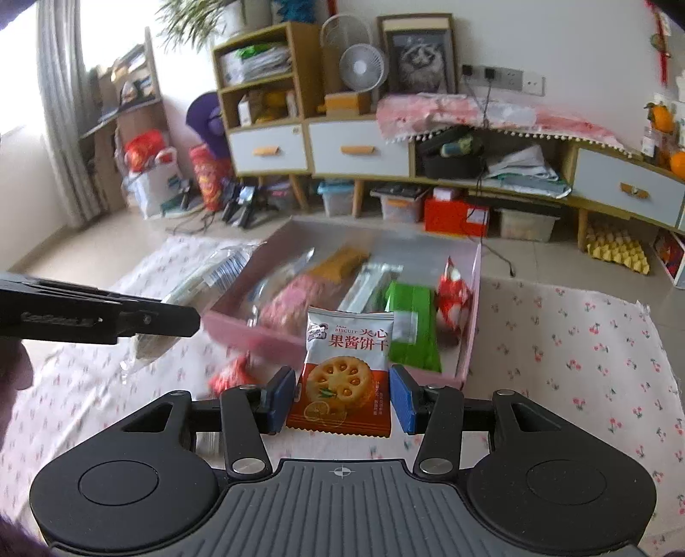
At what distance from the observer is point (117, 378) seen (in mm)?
287

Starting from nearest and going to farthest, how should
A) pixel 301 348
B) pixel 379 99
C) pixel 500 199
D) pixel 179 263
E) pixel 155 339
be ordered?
pixel 155 339
pixel 301 348
pixel 179 263
pixel 500 199
pixel 379 99

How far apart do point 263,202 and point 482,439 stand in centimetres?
131.9

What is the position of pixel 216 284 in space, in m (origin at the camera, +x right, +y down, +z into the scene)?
(-0.079, -0.007, 0.190)

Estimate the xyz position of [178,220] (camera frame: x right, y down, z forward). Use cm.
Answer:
(-89.1, -40.9, 153.2)

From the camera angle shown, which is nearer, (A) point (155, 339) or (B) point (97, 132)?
(A) point (155, 339)

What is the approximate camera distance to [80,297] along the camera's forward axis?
95mm

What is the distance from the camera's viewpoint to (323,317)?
0.158m

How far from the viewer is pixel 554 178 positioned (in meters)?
0.799

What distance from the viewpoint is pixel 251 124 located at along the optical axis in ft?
3.736

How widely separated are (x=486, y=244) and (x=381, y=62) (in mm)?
734

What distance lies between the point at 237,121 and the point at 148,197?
2.612ft

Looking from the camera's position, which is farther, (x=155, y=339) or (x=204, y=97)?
(x=204, y=97)

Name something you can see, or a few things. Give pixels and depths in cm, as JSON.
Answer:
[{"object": "red packet", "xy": [233, 373], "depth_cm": 25.5}, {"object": "silvery packet", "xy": [370, 283], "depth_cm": 32.4}]

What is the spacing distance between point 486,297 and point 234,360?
27.4 centimetres

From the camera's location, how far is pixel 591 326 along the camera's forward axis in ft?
0.909

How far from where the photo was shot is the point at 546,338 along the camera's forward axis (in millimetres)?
279

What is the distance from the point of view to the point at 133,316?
12.5cm
